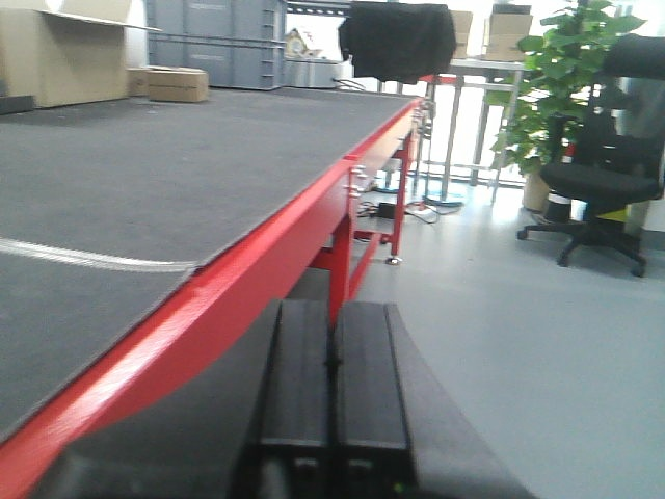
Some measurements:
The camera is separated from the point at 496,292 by 241 cm.
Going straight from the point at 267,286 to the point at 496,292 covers 205 cm.
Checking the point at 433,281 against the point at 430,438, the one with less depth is the point at 430,438.
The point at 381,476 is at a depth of 7 cm.
